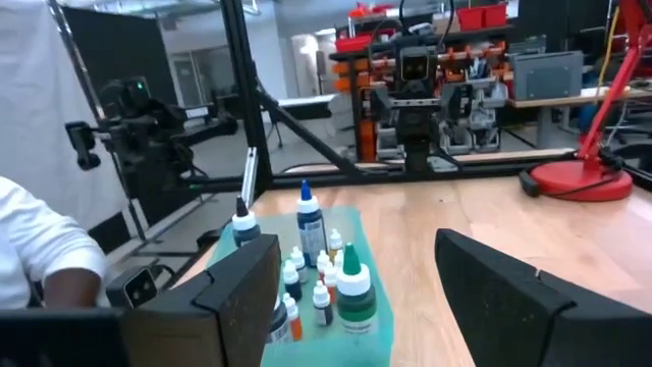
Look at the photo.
- Roughly how long would you say the larger green-tipped bottle @ (357,292) is?
[A] 70 millimetres [B] 129 millimetres
- A
- Quick one: is the larger green-tipped bottle @ (357,292) under 14 millimetres wide?
[A] No [B] Yes
- A
- From where this photo was taken, how far away is the larger green-tipped bottle @ (357,292)?
[A] 132 millimetres [B] 514 millimetres [C] 260 millimetres [D] 67 millimetres
- C
- I need the actual distance from the green tray @ (329,348) to the larger green-tipped bottle @ (357,292), not the on-screen one.
[A] 11 millimetres [B] 29 millimetres [C] 18 millimetres [D] 46 millimetres
- D
